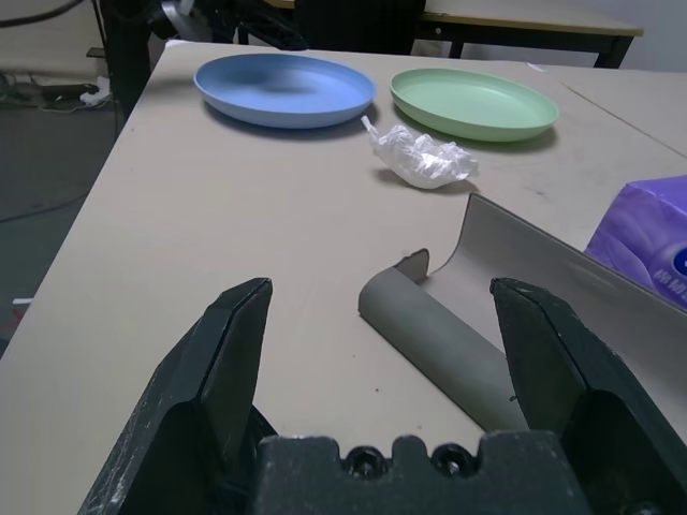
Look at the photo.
Operator: In terms of depth, which comes first from the camera: point (185, 425) or point (106, 417)?
Robot: point (185, 425)
Operator: Point (448, 230) — depth in mm?
Robot: 307mm
Operator: How far back is point (154, 108) relative to point (422, 399), as seen by the camera in mm?
Robot: 214mm
Operator: Give me the range from the camera to point (246, 167). Use mm.
Robot: 340mm
Operator: Please verify whether the lens is less than 100mm from point (536, 474). Answer yes or no.
Robot: yes
Operator: How far are point (106, 417) and point (448, 230) from each other in mm?
Robot: 237mm
Operator: Based on this photo, what's the distance between point (536, 474) and point (246, 167) in mm?
Robot: 317mm
